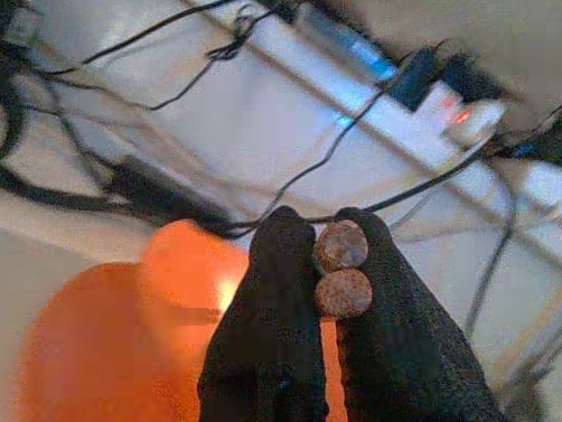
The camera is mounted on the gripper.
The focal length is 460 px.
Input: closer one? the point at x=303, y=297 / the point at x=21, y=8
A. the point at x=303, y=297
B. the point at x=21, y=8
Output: A
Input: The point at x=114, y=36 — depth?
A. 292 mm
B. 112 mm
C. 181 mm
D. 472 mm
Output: D
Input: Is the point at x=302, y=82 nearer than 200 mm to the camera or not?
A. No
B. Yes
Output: A
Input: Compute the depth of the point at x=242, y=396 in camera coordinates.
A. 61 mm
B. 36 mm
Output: A
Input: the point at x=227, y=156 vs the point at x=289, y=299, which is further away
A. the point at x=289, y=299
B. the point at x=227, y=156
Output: B
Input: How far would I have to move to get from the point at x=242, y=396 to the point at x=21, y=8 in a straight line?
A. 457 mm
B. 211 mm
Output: A
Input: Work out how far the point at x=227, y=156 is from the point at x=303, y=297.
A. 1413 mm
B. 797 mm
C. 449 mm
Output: C
